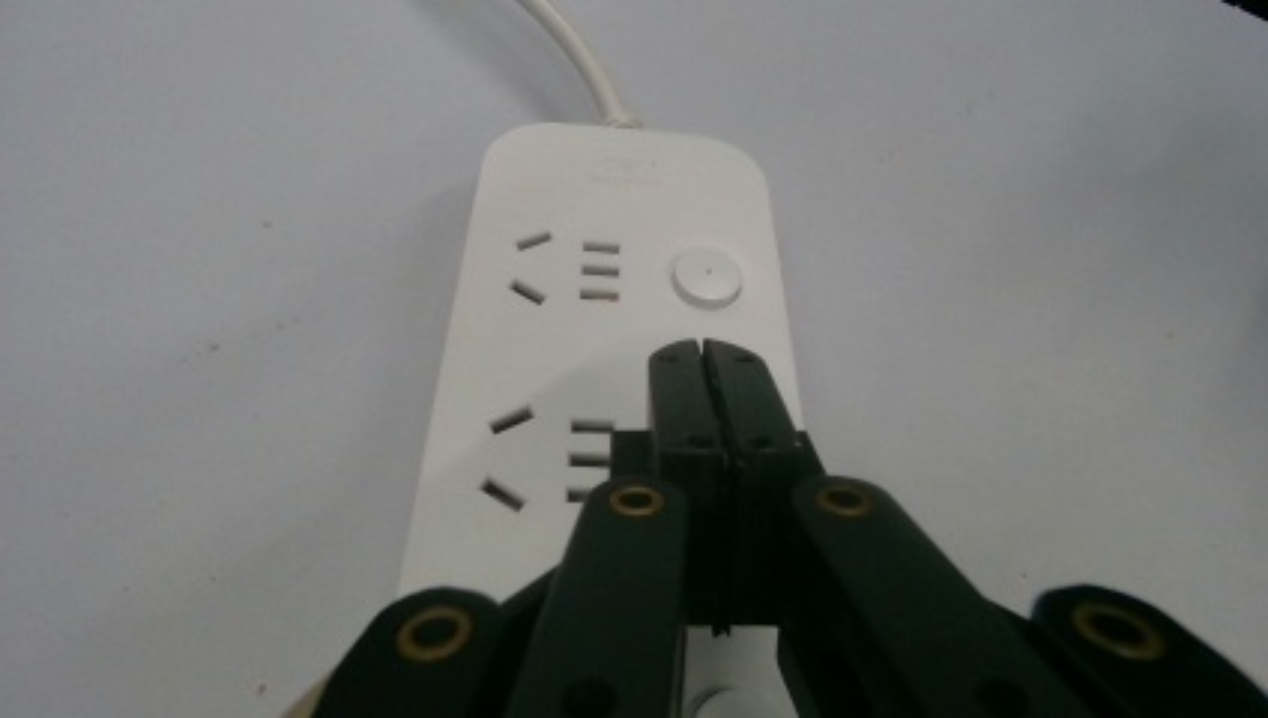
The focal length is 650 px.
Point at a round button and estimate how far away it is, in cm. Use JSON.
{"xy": [707, 279], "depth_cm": 13.4}
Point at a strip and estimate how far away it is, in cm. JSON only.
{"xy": [599, 297], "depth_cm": 13.1}
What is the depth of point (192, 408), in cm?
14.0
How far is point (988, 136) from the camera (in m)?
0.225
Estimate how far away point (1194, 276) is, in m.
0.198
